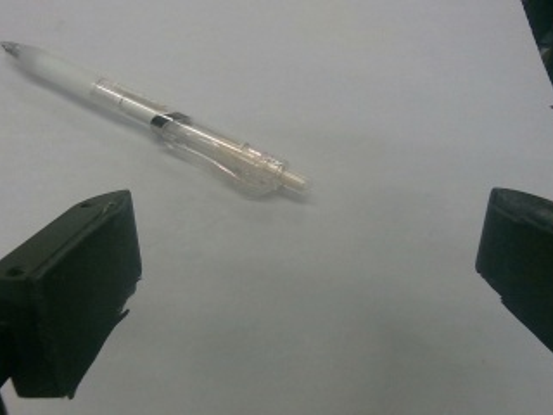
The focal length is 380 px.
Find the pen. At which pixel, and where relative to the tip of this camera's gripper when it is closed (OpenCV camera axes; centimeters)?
[166,121], offset (-5.5, -4.1, 4.0)

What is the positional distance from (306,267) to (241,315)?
28 millimetres

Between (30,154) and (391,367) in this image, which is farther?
(30,154)

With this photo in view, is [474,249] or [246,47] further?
[246,47]

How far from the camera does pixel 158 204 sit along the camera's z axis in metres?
0.141

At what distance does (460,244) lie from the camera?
0.461ft

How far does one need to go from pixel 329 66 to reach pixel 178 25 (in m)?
0.079

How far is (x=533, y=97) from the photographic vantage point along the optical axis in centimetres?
17.9

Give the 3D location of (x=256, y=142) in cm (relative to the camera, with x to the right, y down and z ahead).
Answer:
(-0.8, -2.7, 15.7)

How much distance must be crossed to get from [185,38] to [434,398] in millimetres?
184

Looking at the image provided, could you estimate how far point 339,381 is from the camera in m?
0.116

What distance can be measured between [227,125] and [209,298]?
74 millimetres

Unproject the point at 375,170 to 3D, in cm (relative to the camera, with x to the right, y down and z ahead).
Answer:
(4.1, -1.5, 15.4)

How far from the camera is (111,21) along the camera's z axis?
0.616 ft

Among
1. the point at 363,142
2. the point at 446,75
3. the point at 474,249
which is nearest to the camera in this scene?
the point at 474,249

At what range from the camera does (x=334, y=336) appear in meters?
0.122

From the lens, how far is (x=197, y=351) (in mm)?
118

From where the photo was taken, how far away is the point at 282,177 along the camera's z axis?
5.77 inches
